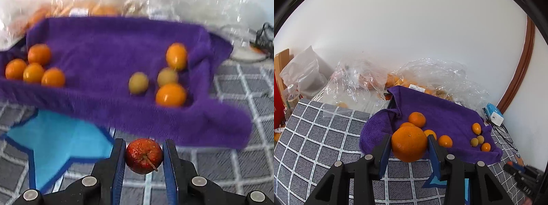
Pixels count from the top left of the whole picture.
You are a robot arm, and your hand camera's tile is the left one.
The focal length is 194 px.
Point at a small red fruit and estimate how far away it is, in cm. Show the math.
Position in the image: (143, 155)
Edges: (142, 174), (145, 138)
Size in pixels = sqrt((145 - 142)^2 + (174 - 138)^2) = 36 px
Real size ≈ 2.1 cm
Distance from the camera = focal length * real size / size in pixels = 194 * 2.1 / 36 = 11.3 cm
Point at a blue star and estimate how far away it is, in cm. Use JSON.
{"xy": [65, 142], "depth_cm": 19.3}
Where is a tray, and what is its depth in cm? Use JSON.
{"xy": [109, 39], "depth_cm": 33.4}
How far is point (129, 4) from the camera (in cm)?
38.1
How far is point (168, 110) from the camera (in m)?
0.176
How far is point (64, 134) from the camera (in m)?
0.200
